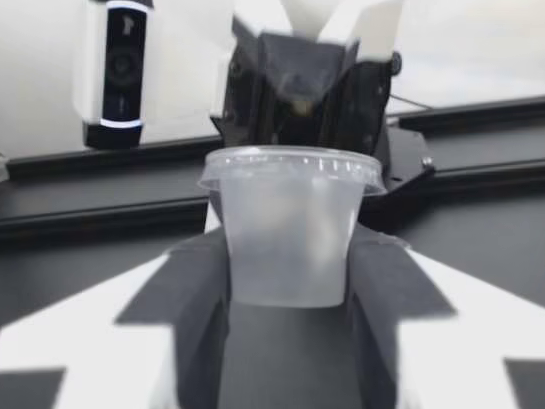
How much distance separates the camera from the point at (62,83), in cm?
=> 88.6 cm
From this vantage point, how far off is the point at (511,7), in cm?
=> 79.3 cm
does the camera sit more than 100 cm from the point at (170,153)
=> No
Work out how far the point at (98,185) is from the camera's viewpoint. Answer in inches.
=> 28.5 in
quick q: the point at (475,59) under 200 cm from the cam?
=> Yes
